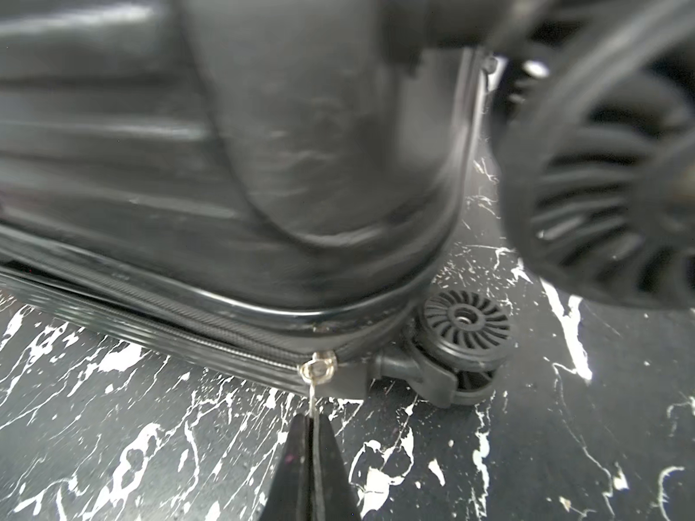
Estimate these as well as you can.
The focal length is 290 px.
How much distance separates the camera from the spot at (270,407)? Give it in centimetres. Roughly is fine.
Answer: 19 centimetres
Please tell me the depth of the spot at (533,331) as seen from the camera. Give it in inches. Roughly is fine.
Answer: 8 inches
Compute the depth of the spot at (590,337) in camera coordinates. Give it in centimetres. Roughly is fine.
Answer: 21 centimetres
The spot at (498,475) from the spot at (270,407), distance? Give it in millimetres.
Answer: 136 millimetres
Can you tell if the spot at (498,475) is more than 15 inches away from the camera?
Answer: No
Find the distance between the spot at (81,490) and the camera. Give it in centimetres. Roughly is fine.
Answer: 17 centimetres
